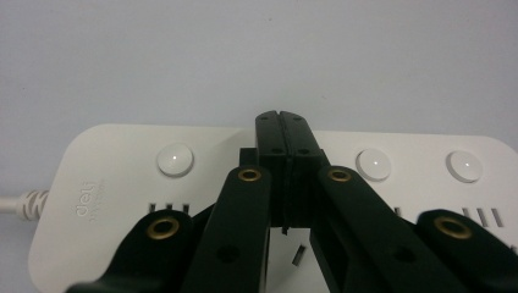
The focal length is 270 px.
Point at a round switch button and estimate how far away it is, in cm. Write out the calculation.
Position in the image: (174, 160)
Opposite edges: (156, 160), (193, 160)
Apparent size = 193 - 156 = 37 px
Actual size ≈ 1.5 cm
Depth = focal length · actual size / apparent size = 270 · 1.5 / 37 = 10.9 cm
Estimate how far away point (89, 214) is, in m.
0.098
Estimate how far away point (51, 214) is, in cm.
9.8
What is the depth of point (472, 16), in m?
0.222
